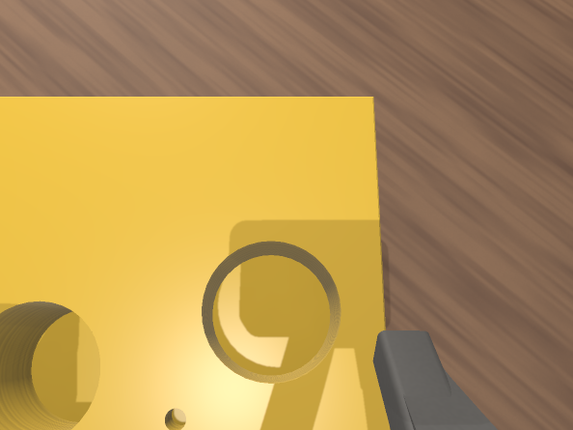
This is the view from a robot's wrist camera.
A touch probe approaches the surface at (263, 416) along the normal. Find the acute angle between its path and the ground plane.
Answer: 90°.
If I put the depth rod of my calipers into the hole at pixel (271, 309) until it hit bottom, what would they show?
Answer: 1.2 inches.
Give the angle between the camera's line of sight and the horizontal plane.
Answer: 76°.
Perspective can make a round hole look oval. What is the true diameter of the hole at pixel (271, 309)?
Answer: 1.8 inches.
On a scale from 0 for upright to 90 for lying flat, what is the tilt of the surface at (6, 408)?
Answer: 0°.
